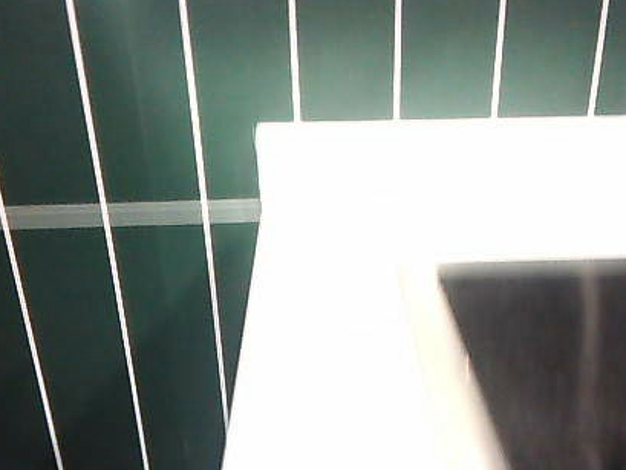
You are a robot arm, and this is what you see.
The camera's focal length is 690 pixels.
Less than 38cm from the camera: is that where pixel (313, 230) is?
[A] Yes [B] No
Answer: B
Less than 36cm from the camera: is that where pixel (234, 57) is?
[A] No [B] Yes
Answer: A
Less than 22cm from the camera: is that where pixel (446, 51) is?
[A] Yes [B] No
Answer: B
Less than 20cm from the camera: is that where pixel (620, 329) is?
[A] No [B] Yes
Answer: A
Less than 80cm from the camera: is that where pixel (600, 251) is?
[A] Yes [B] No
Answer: A
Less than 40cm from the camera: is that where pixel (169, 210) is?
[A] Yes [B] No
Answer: B
